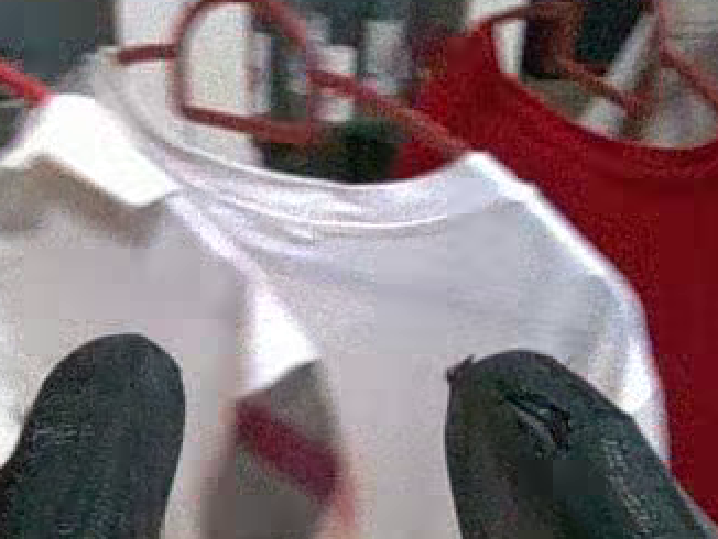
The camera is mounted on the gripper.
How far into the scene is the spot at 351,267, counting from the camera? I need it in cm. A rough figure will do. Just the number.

40

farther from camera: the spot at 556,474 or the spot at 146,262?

spot at 146,262

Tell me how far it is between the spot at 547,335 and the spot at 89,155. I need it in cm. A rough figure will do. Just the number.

21

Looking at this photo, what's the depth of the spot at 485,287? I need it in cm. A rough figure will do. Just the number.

40

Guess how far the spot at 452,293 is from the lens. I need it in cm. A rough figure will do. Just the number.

40

